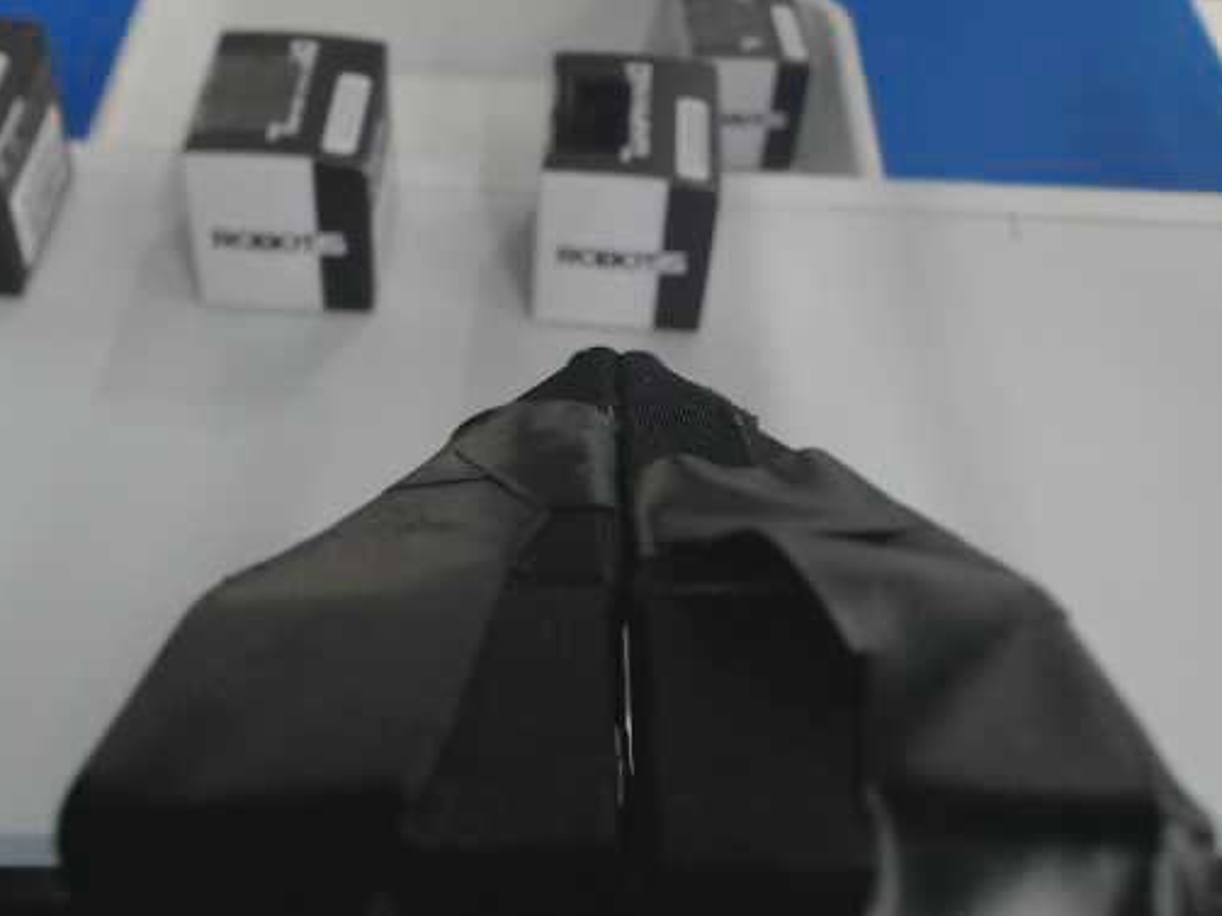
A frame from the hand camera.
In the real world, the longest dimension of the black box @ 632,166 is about 0.077 meters.
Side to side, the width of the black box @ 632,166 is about 0.046 meters.
